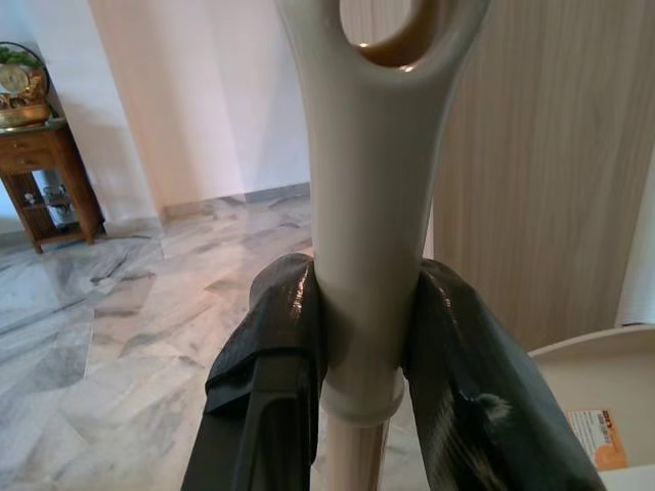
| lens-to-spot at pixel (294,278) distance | 79mm |
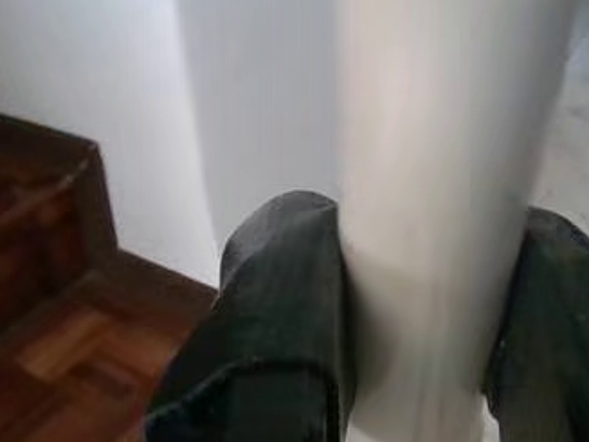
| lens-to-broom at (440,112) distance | 64mm |
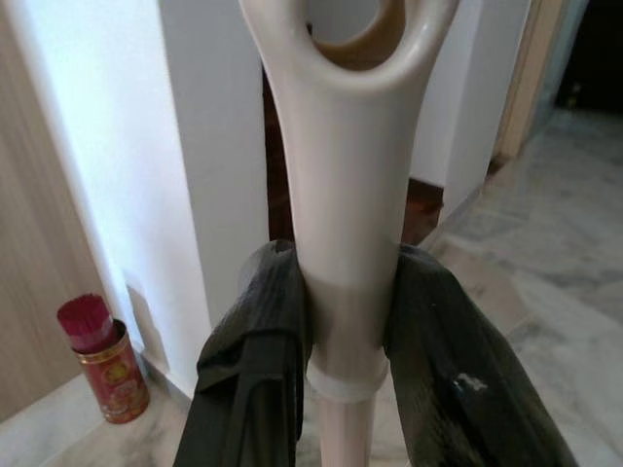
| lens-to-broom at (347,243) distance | 72mm |
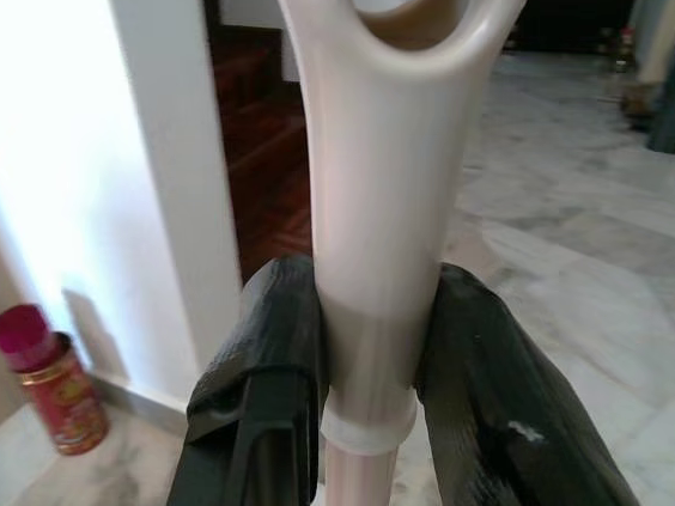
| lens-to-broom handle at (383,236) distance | 69mm |
